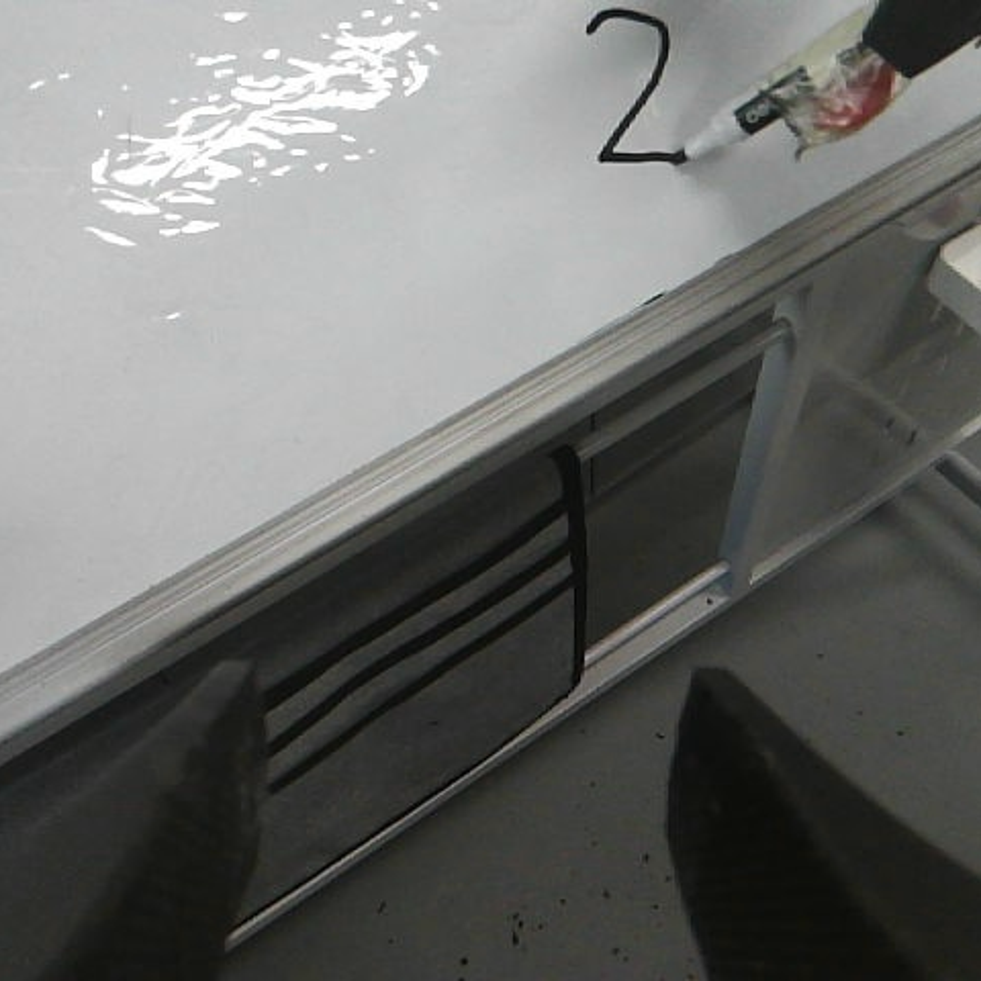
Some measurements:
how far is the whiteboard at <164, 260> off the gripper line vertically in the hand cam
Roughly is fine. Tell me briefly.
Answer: 18 mm up in the wrist view.
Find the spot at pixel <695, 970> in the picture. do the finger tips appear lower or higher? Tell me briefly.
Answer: In the picture, the finger tips appear higher than the spot at pixel <695, 970>.
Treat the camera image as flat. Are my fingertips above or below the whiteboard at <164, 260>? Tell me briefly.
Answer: The fingertips appear below the whiteboard at <164, 260> in the camera image.
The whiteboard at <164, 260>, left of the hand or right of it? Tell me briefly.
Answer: left
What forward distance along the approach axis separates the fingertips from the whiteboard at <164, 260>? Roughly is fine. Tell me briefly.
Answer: About 211 mm.
